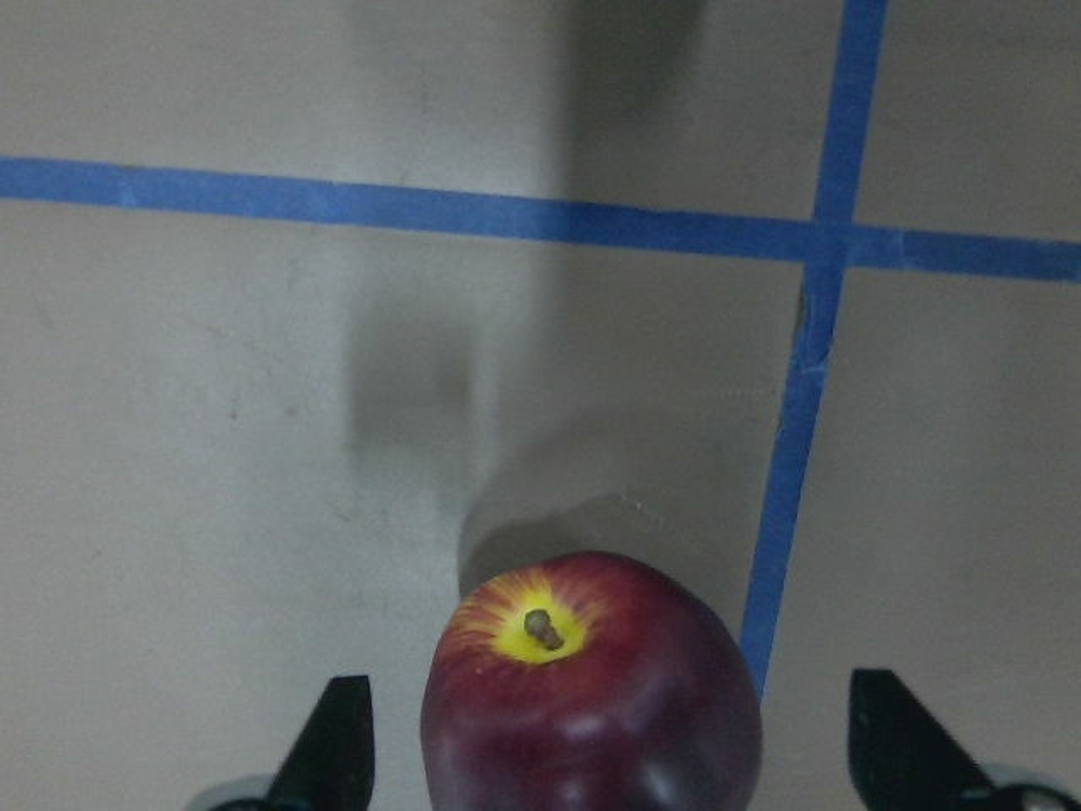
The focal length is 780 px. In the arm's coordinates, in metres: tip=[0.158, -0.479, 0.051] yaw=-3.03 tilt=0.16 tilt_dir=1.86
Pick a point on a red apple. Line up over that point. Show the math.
Red apple: pixel (592, 688)
Where the gripper would land: (602, 669)
Error right in the image: about -0.002 m
Error up in the image: about -0.004 m
Image right, in the arm's axes = (cos(yaw), sin(yaw)) = (cos(-3.03), sin(-3.03)) = (-0.994, -0.111)
Image up, in the arm's axes = (-sin(yaw), cos(yaw)) = (0.111, -0.994)
Move = error right * image right + error up * image up = -0.002 * (-0.994, -0.111) + (-0.004) * (0.111, -0.994) = (0.002, 0.004) m
Target = tip + move = (0.158, -0.479) + (0.002, 0.004) = (0.160, -0.475) m
Distance to move = sqrt(0.002^2 + 0.004^2) = 0.004 m
Lined up before the move (within 0.02 m)? 0.004 < 0.02, so yes
